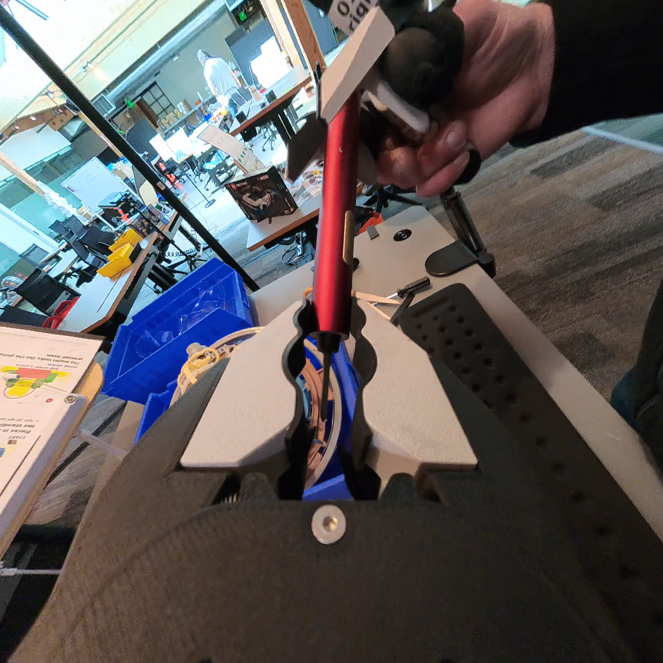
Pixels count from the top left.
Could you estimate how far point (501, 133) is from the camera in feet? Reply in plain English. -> Seen from the camera, point (501, 133) lies at a depth of 0.7 feet.
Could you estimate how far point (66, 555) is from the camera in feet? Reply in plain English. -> Seen from the camera, point (66, 555) lies at a depth of 3.5 feet.
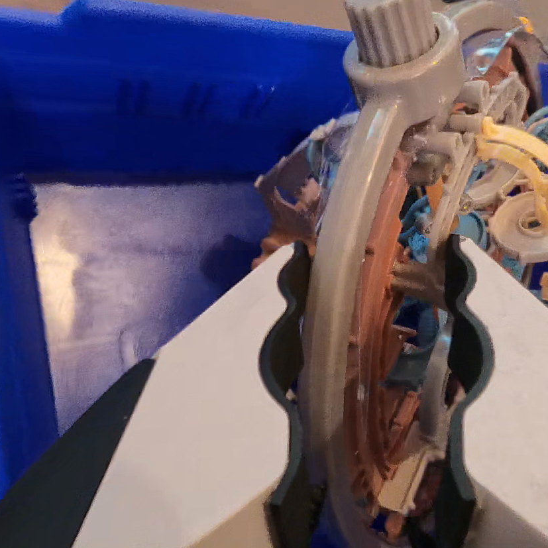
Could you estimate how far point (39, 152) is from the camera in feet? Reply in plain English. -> Seen from the camera, point (39, 152) lies at a depth of 0.8 feet.
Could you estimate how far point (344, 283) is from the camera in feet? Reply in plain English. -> Seen from the camera, point (344, 283) lies at a depth of 0.4 feet.
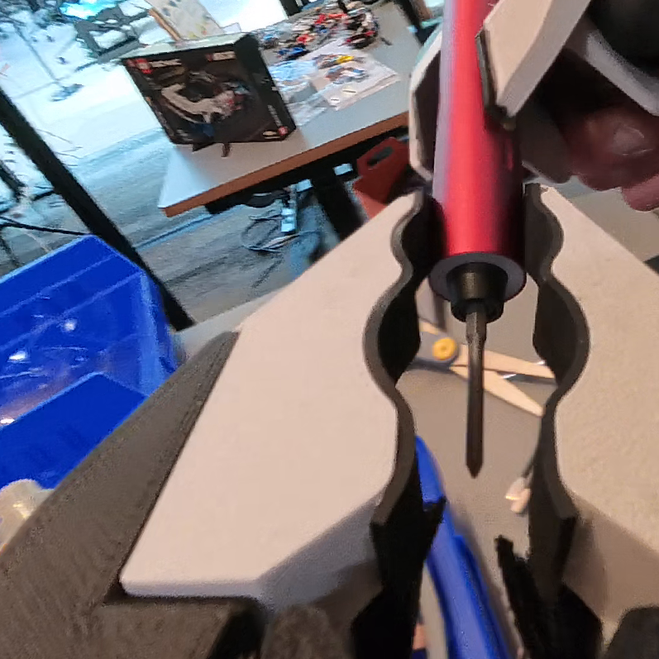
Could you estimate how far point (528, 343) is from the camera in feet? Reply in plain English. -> Seen from the camera, point (528, 343) lies at a depth of 1.5 feet.
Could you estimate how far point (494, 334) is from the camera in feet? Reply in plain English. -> Seen from the camera, point (494, 334) lies at a depth of 1.6 feet.
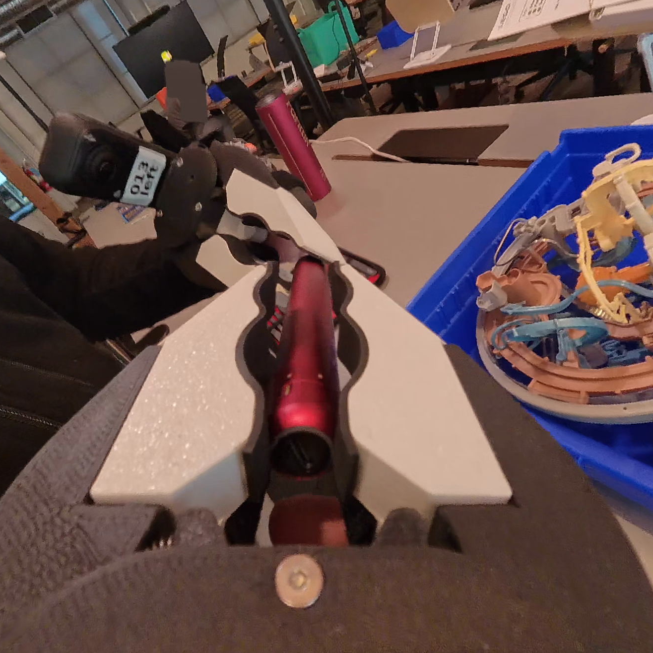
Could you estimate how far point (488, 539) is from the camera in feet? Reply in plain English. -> Seen from the camera, point (488, 539) lies at a depth of 0.2 feet.
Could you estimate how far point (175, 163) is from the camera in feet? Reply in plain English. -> Seen from the camera, point (175, 163) lies at a depth of 0.9 feet.
